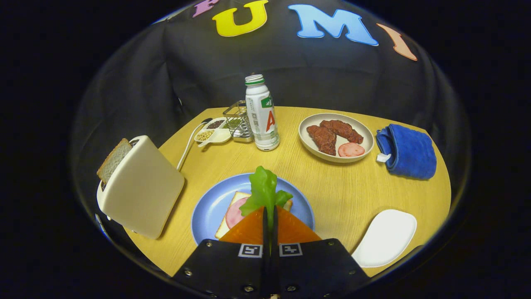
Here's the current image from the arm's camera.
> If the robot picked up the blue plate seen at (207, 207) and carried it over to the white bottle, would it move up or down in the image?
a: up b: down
a
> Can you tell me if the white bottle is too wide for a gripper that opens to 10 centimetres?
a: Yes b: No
b
